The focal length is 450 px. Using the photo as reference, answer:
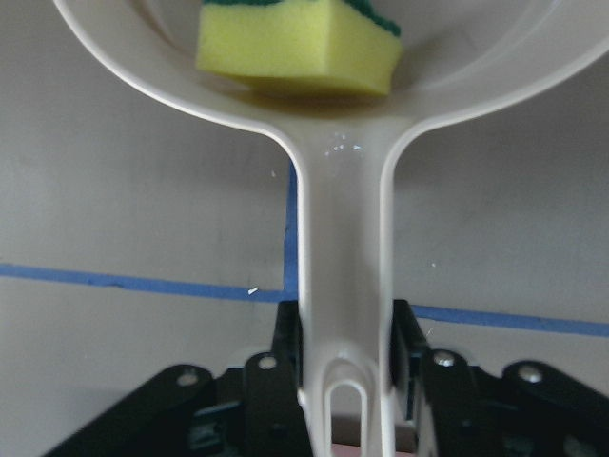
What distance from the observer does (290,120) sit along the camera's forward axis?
153mm

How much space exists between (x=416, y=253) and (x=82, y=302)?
0.241m

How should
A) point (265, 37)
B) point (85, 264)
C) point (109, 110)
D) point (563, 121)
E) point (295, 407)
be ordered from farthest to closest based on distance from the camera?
point (85, 264) > point (109, 110) > point (563, 121) > point (265, 37) > point (295, 407)

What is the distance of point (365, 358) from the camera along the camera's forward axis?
0.148 m

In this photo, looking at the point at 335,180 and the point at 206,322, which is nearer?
the point at 335,180

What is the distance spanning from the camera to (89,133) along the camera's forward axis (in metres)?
0.296

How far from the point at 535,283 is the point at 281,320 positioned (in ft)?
0.720

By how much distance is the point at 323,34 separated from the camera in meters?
0.141

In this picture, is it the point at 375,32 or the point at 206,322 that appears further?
the point at 206,322

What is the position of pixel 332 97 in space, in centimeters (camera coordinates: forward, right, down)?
(17.1, 0.8, -4.9)

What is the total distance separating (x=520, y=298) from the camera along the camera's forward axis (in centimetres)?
29.9

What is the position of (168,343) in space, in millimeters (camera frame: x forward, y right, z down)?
(326, -105, 85)

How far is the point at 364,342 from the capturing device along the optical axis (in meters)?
0.148

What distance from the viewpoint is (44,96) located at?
0.962 ft

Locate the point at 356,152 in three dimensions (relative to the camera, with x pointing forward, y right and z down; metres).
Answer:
(0.149, 0.015, -0.025)

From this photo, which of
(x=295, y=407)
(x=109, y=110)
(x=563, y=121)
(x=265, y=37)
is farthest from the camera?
(x=109, y=110)

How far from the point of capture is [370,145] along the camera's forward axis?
0.486ft

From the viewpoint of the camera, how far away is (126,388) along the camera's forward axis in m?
0.337

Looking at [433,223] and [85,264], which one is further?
[85,264]

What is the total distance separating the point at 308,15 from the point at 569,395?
12.7cm

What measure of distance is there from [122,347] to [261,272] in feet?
0.399

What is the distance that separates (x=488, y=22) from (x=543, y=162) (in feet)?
0.432

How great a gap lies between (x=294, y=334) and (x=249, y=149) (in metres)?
0.179
